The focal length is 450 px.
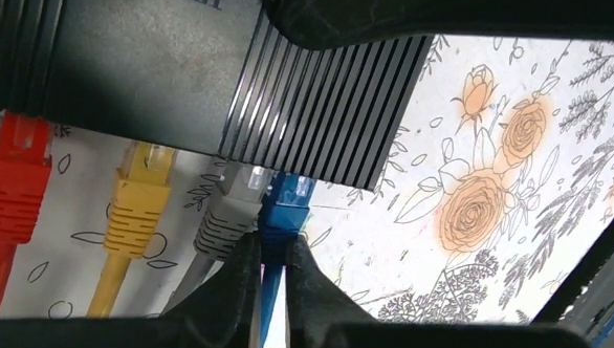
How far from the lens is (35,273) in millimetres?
121

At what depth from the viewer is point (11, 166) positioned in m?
0.095

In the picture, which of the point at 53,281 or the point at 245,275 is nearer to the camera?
the point at 245,275

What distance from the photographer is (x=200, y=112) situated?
0.103 m

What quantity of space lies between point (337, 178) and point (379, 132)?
18 millimetres

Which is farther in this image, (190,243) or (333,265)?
(333,265)

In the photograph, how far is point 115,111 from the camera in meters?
0.094

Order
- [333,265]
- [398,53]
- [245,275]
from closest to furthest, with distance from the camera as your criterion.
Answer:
[245,275] → [398,53] → [333,265]

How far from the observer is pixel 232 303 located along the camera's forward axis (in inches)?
3.32

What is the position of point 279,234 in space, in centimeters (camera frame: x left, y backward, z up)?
(0.9, -13.6, -1.8)

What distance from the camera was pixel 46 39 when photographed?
8.3 cm

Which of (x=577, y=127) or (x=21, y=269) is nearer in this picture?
(x=21, y=269)

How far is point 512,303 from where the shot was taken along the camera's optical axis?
9.90 inches

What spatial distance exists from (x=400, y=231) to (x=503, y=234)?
68 mm

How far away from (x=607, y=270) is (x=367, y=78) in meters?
0.257

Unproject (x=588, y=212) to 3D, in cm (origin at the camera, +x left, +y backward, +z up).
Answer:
(-15.4, -25.6, -2.1)

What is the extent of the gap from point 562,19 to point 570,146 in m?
0.172

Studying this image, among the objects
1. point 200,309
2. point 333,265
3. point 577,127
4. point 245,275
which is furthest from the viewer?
point 577,127

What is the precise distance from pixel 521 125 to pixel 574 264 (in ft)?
0.387

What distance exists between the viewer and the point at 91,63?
0.088 metres

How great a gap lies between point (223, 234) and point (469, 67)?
112mm

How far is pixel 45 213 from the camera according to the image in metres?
0.117

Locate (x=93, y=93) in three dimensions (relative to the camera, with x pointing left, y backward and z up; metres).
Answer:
(0.044, -0.090, 0.017)
